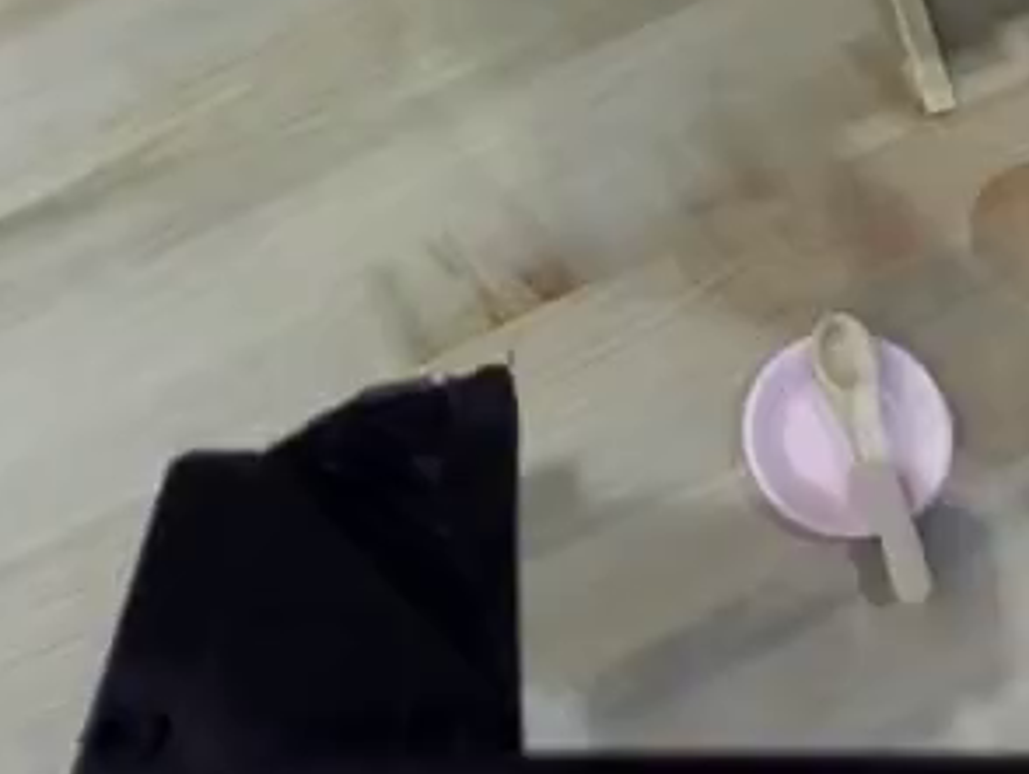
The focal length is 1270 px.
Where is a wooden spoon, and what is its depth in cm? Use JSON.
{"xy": [848, 362], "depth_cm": 49.0}
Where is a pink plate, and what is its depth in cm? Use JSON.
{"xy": [792, 432], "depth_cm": 49.5}
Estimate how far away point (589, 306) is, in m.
0.52
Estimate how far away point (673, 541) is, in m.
0.49
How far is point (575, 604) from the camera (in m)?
0.49
